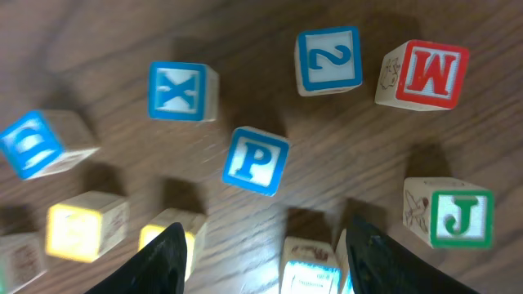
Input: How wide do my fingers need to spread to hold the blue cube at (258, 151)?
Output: 3.0 cm.
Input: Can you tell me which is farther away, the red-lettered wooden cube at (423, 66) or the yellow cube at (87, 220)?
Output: The yellow cube.
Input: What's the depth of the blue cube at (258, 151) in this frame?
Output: 13.9 cm.
